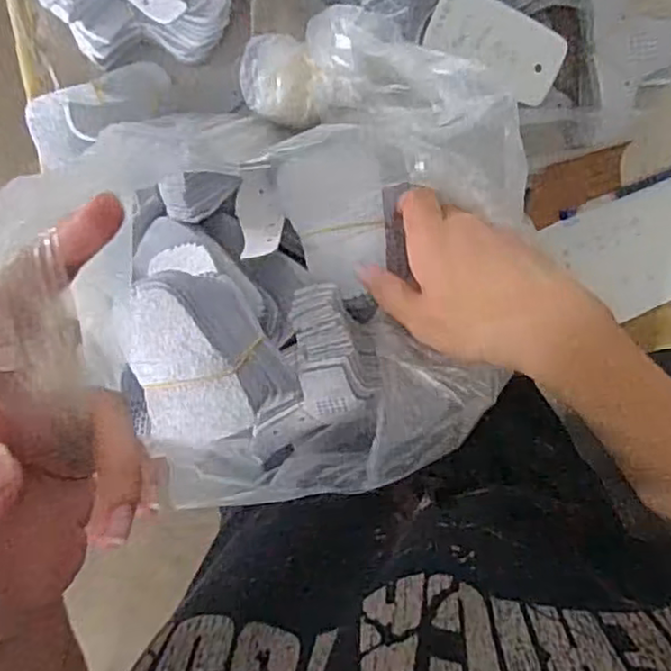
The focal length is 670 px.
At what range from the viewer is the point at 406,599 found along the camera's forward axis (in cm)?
28.8

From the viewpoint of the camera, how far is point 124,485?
0.234 metres

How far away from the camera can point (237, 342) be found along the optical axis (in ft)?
1.346

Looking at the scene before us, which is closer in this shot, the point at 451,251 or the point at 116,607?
the point at 451,251

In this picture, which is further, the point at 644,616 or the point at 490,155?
the point at 490,155

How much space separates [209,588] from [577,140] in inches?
16.45

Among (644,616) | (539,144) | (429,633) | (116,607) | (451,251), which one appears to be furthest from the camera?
(539,144)

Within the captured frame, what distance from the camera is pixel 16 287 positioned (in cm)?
21.8

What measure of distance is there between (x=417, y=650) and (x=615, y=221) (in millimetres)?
436

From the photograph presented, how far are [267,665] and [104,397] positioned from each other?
14.9cm

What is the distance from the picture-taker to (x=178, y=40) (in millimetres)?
532

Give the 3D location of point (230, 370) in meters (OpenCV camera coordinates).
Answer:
(-0.062, 0.021, 0.399)

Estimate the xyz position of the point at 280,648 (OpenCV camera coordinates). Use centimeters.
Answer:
(-2.6, 14.6, 30.9)

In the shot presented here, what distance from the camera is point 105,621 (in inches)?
16.75

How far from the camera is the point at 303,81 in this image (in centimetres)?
46.7

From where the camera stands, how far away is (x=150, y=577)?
44.9 cm

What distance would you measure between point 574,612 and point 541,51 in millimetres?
398

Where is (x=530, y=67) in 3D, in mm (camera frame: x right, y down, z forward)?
(146, -200, 505)

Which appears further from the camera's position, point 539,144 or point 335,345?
point 539,144

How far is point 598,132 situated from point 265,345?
30.7cm

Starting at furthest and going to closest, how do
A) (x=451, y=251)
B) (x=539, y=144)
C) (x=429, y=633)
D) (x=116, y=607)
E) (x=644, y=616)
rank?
(x=539, y=144), (x=116, y=607), (x=451, y=251), (x=644, y=616), (x=429, y=633)

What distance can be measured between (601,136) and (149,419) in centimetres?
39.4

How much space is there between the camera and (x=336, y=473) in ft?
1.319
